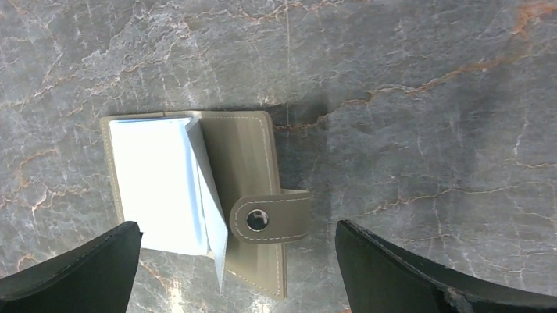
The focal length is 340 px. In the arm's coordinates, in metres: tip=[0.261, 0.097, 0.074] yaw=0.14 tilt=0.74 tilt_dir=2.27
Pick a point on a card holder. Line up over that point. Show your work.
Card holder: pixel (266, 210)
Spot straight below the gripper: (244, 222)
Offset right in the picture ≈ 0.009 m
Offset up in the picture ≈ 0.006 m
Picture right, in the arm's axes = (cos(yaw), sin(yaw)) = (cos(0.14), sin(0.14)) = (0.990, 0.140)
Picture up, in the arm's axes = (-sin(yaw), cos(yaw)) = (-0.140, 0.990)
Move = offset right × picture right + offset up × picture up = 0.009 × (0.990, 0.140) + 0.006 × (-0.140, 0.990) = (0.008, 0.007) m
New position = tip + move = (0.261, 0.097) + (0.008, 0.007) = (0.269, 0.104) m
Length of the move = √(0.008² + 0.007²) = 0.011 m
Already lined up (within 0.02 m)? 0.011 < 0.02, so yes
